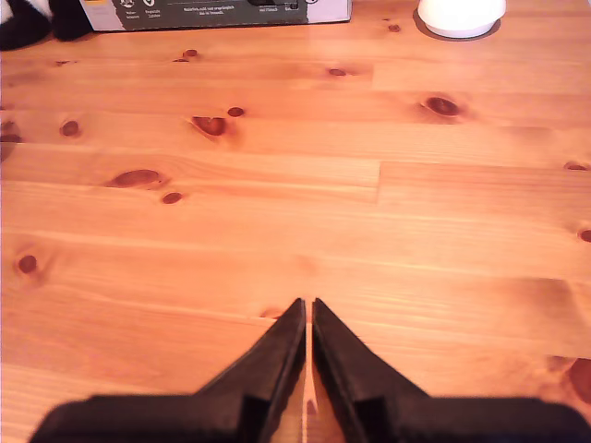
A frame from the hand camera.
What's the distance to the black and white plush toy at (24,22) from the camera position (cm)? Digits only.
50.2

